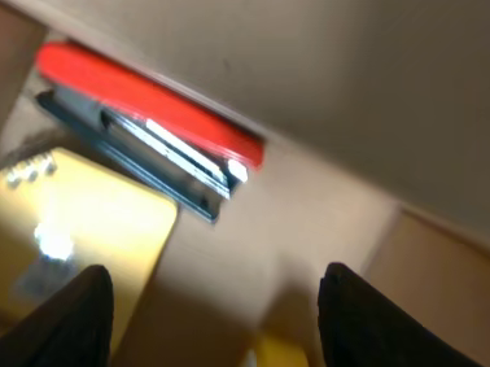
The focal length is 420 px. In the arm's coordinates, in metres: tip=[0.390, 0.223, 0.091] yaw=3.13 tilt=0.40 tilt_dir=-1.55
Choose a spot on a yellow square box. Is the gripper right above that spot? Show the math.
Yellow square box: at (60, 241)
Where the gripper would land: (214, 215)
Gap right in the picture ≈ -0.067 m
Gap up in the picture ≈ -0.011 m
Picture right, in the arm's axes = (cos(yaw), sin(yaw)) = (cos(3.13), sin(3.13)) = (-1.000, 0.012)
Picture up, in the arm's axes = (-sin(yaw), cos(yaw)) = (-0.012, -1.000)
Move = gap right · picture right + gap up · picture up = -0.067 · (-1.000, 0.012) + (-0.011) · (-0.012, -1.000) = (0.067, 0.010) m
New position = tip + move = (0.390, 0.223) + (0.067, 0.010) = (0.457, 0.233) m
Distance to move = √(0.067² + 0.010²) = 0.068 m
Lined up (within 0.02 m)? 0.068 ≥ 0.02, so no
